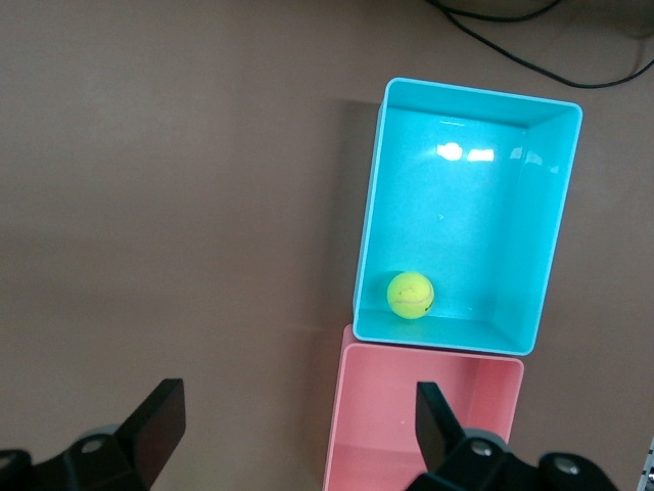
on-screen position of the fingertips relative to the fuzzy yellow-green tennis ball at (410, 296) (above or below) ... below
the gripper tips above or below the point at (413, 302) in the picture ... below
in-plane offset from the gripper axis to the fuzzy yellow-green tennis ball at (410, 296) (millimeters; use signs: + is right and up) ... [127, -54]
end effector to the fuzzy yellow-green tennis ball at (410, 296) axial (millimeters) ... 386
